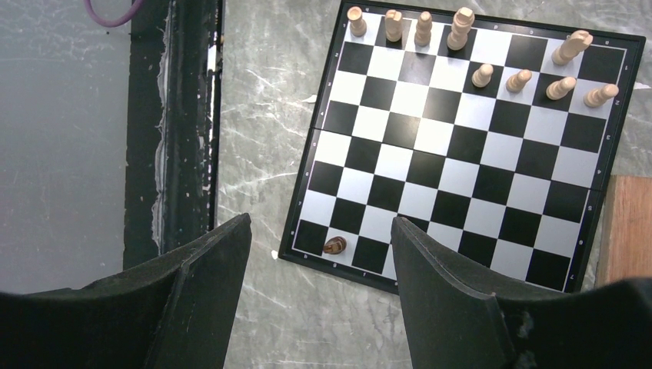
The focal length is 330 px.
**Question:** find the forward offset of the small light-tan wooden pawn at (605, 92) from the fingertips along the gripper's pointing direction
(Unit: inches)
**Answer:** 6.0 inches

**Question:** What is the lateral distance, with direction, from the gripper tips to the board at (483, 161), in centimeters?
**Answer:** right by 14.8 centimeters

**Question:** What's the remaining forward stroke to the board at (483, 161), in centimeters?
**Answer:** 13.6 centimeters

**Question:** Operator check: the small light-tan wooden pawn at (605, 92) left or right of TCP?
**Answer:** right

